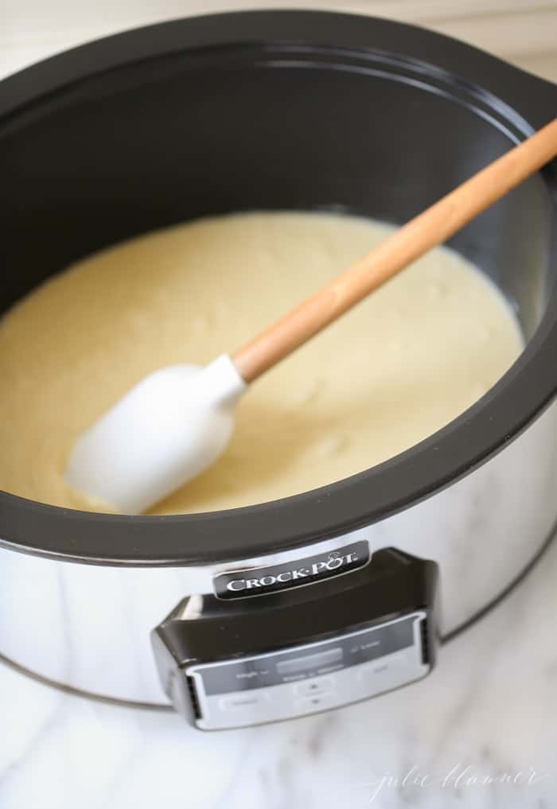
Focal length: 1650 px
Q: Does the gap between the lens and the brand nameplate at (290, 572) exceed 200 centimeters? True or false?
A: false
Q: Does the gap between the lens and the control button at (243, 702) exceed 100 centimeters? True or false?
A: false
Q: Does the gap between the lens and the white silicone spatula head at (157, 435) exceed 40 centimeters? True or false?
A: true
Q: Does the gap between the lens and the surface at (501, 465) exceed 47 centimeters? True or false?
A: true
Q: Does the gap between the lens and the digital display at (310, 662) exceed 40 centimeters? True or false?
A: true
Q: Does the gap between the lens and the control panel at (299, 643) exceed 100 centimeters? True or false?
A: false
